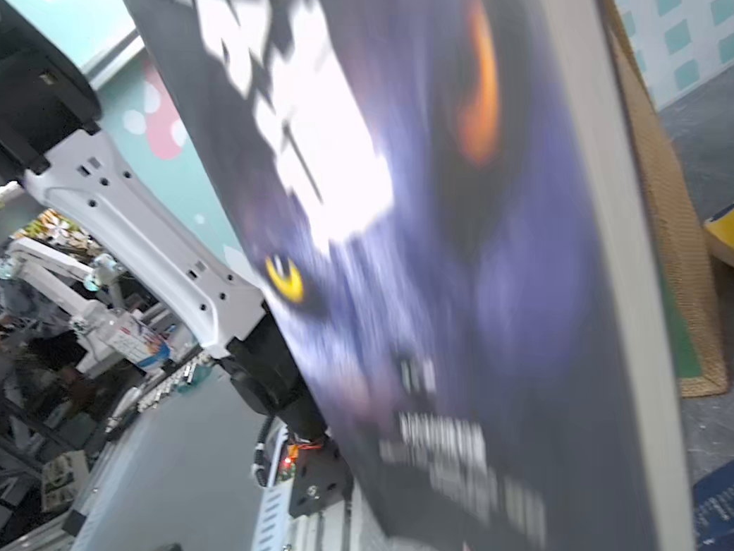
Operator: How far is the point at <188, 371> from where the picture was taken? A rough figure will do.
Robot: Around 85 cm.
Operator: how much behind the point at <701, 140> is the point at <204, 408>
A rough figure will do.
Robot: Around 25 cm.
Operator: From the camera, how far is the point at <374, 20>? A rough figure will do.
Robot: Around 7 cm.
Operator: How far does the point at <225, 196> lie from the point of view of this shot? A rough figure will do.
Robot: Around 19 cm.
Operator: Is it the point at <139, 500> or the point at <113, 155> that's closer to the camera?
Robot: The point at <113, 155>.
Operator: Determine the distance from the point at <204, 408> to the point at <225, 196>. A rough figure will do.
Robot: Around 62 cm.
